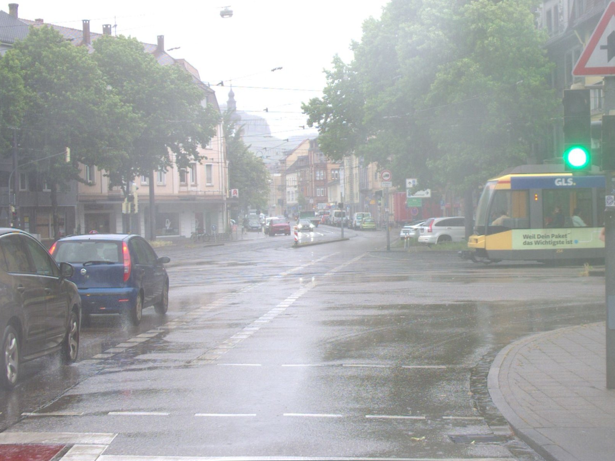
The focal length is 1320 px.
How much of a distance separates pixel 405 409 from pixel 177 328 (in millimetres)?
8871

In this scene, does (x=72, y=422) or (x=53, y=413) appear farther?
(x=53, y=413)

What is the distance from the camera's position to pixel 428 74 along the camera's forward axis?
63.8 metres

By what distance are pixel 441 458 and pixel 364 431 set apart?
3.78 feet

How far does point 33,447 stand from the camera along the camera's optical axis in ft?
30.1

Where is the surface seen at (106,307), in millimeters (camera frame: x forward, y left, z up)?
(20389, 3105, -1179)

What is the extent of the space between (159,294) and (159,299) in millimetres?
1297

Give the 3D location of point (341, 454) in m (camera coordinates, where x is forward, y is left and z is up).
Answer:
(9.30, -0.24, -1.57)

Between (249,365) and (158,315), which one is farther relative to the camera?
(158,315)

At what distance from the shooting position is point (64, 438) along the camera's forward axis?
9685 mm

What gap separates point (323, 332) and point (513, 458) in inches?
416

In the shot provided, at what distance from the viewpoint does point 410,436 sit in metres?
10.1

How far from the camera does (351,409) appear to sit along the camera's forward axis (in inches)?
456

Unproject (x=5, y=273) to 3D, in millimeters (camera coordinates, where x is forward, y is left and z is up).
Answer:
(12060, 2756, -388)

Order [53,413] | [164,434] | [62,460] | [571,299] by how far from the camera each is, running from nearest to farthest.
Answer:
[62,460], [164,434], [53,413], [571,299]

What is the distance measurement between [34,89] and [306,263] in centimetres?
1937

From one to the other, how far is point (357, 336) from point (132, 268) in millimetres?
3779

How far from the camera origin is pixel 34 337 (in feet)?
42.2

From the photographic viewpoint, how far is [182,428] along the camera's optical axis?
10.3 metres

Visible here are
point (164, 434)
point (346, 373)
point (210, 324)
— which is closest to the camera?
point (164, 434)

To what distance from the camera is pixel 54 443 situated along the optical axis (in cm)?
951

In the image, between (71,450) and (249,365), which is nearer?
(71,450)

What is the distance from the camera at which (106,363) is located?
803 inches
